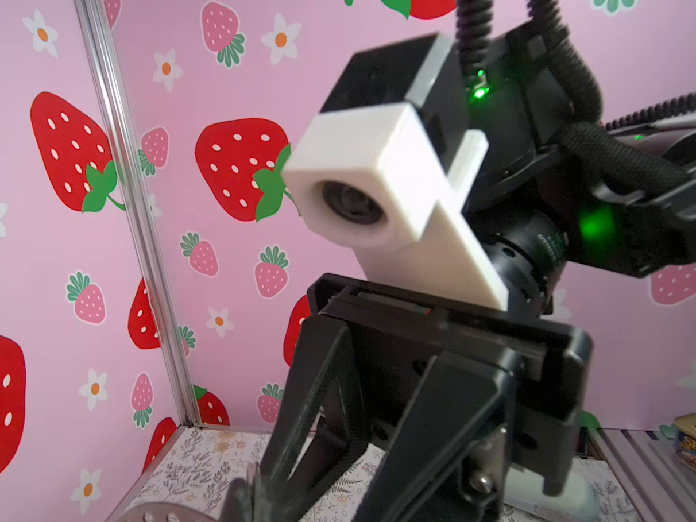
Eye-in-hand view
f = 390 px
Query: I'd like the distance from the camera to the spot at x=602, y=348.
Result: 27 inches
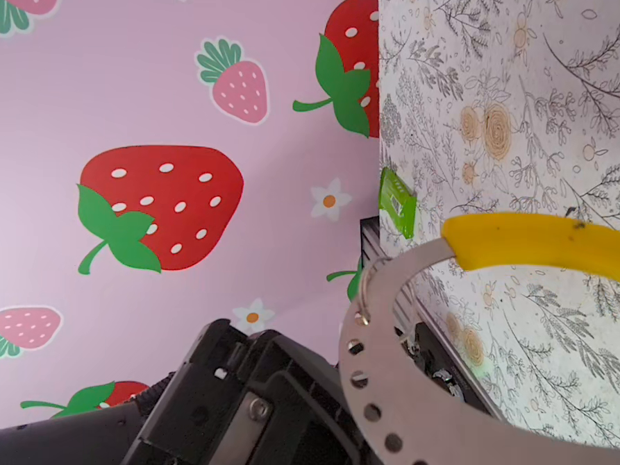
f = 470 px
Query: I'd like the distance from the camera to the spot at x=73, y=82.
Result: 22 inches
